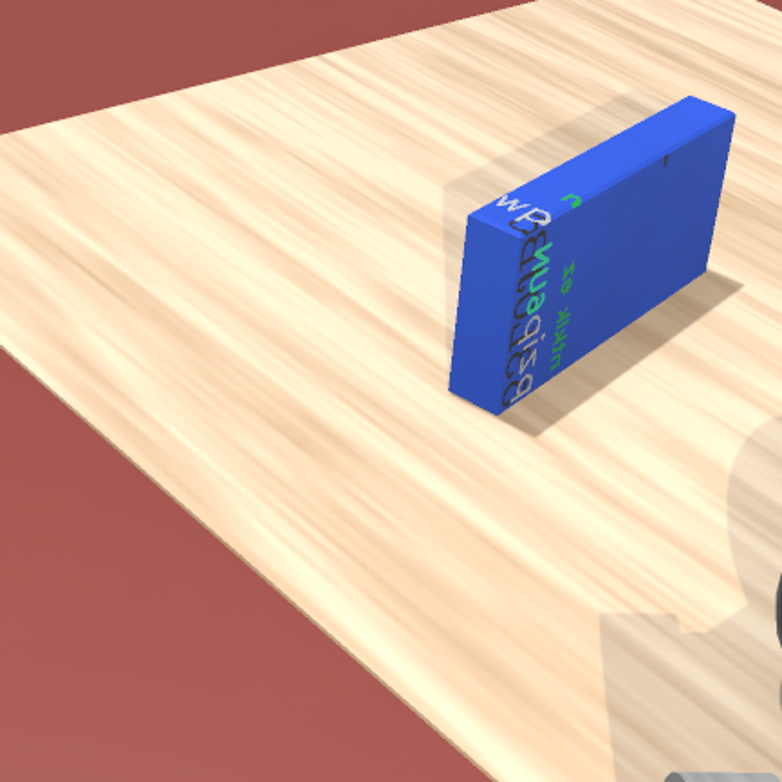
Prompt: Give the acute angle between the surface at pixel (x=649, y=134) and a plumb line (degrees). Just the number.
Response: 90

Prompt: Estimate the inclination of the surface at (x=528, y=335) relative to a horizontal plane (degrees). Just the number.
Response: 90

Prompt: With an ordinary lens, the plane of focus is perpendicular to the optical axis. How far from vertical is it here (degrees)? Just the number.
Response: 34

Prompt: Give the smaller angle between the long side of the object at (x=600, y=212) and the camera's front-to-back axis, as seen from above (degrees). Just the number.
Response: 37

